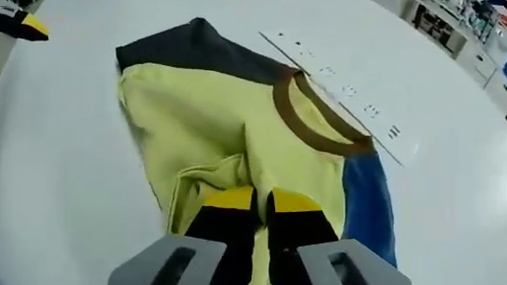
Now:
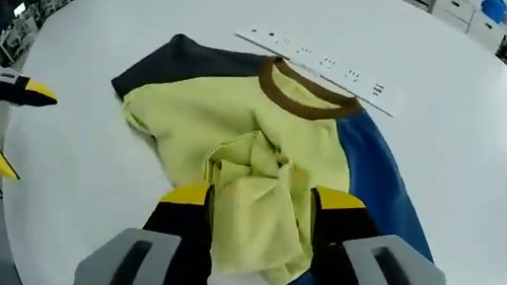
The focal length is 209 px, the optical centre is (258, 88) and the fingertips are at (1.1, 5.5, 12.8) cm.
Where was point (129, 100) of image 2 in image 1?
[127, 75]
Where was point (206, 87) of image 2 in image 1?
[214, 83]
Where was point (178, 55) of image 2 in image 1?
[193, 40]
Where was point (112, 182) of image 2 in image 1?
[85, 160]
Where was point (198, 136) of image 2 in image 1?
[189, 137]
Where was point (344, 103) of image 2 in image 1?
[358, 140]
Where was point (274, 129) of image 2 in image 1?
[276, 151]
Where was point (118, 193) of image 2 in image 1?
[89, 174]
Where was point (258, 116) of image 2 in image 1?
[262, 132]
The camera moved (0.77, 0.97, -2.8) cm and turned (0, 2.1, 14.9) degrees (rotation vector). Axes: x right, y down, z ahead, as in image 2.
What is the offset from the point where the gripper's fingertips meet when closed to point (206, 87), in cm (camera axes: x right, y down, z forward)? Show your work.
Same point in image 1: (214, 83)
Lens distortion: small
With the camera's turn undone = (214, 83) rotated by (0, -2.1, -14.9) degrees = (206, 96)
Shift in y = 96 - 87 = 9 px, too small to triangulate
Depth by eye ~ 25.0 cm
Right of the camera = (x - centre x) * depth / focal length = (206 - 258) * 25.0 / 209 = -6.2 cm
Down from the camera = (y - centre y) * depth / focal length = (87 - 88) * 25.0 / 209 = -0.1 cm
Offset = (right, down, depth) - fingertips = (-6.2, -0.1, 25.0) - (1.1, 5.5, 12.8) = (-7.3, -5.6, 12.2) cm
Would the fingertips close on that exact spot? no
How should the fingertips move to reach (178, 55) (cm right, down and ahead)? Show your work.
Same point in image 1: (193, 40)
Lens distortion: small
With the camera's turn undone = (193, 40) rotated by (0, -2.1, -14.9) degrees = (174, 59)
Shift in x = 174 - 178 = -4 px, too small to triangulate
Depth by eye ~ 30.0 cm
Right of the camera ~ -12.3 cm
Down from the camera ~ -5.0 cm
Offset = (right, down, depth) - fingertips = (-12.3, -5.0, 30.0) - (1.1, 5.5, 12.8) = (-13.4, -10.5, 17.2) cm
Would the fingertips close on that exact spot? no
